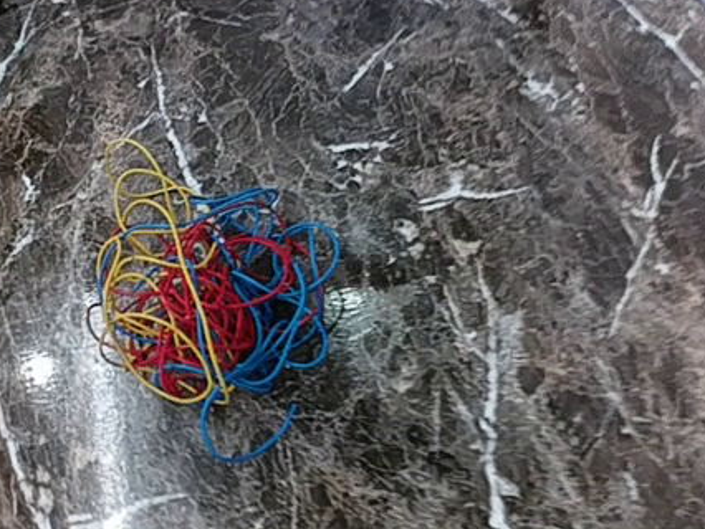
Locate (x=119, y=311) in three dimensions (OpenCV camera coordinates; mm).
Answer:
(-133, 26, 305)

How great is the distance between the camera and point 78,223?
0.342 meters

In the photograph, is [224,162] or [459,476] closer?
[459,476]

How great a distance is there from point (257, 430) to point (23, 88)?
0.357 m

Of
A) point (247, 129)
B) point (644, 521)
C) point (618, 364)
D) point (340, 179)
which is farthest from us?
point (247, 129)

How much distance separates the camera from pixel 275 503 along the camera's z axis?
0.849 ft

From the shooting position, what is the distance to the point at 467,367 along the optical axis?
290 mm

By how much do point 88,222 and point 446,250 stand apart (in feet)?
0.746

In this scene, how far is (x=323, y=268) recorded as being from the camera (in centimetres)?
32.0

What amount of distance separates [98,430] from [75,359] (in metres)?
0.046

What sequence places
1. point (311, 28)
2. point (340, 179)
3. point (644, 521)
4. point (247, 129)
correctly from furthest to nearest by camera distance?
point (311, 28) → point (247, 129) → point (340, 179) → point (644, 521)

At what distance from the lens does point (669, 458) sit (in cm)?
25.8

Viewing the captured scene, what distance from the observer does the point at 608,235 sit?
32.6 cm

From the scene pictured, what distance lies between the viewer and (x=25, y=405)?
0.284 metres

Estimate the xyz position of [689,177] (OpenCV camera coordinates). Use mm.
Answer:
(235, -63, 347)

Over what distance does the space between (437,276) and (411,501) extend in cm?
12.4

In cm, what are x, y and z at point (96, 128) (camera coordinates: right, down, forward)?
(-18.9, -10.1, 38.3)

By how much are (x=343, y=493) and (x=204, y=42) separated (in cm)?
35.2

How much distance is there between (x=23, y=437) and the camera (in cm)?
27.5

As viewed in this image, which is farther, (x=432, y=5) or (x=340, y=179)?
(x=432, y=5)

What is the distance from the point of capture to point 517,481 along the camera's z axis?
0.850 ft

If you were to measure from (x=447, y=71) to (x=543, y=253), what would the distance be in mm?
161

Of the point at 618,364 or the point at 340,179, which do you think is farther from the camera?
the point at 340,179
